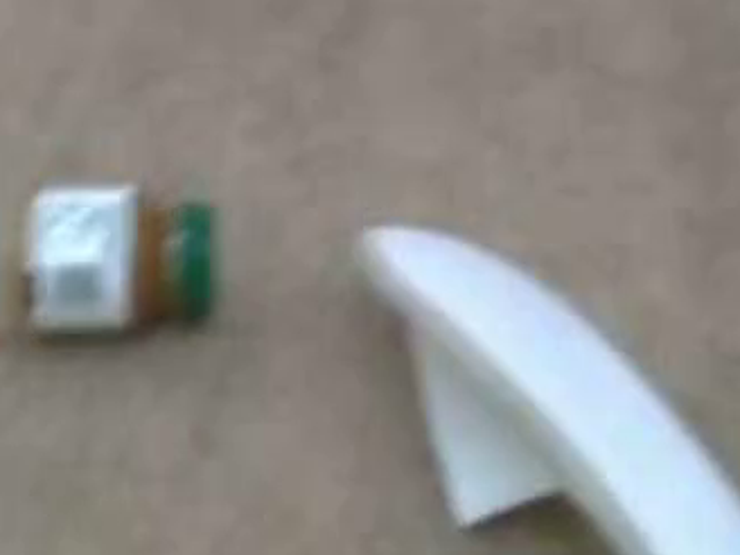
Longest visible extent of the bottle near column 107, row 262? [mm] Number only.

91

